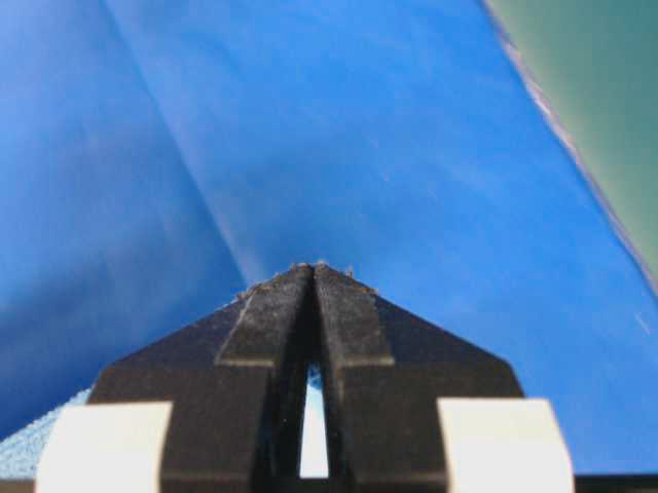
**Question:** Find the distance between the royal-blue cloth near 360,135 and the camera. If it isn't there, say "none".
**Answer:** about 30 centimeters

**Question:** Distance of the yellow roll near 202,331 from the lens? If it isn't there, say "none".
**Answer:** none

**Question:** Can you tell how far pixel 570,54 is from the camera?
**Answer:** about 32 centimeters

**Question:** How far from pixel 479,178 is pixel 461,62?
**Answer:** about 6 centimeters

